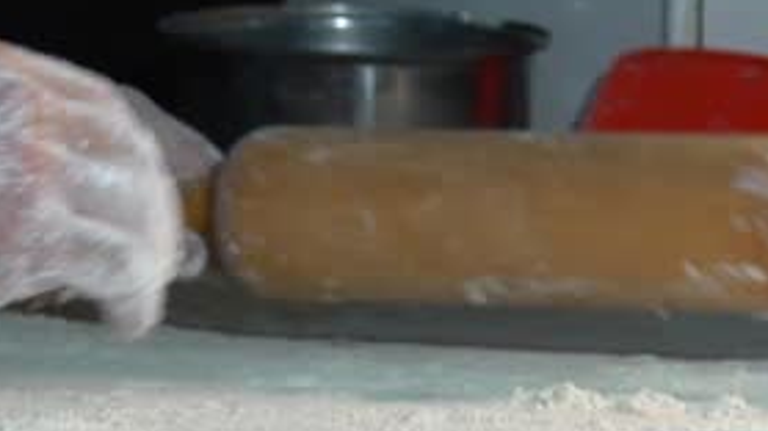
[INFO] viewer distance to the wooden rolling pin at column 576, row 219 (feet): 5.0
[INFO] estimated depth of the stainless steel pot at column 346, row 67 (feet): 6.6
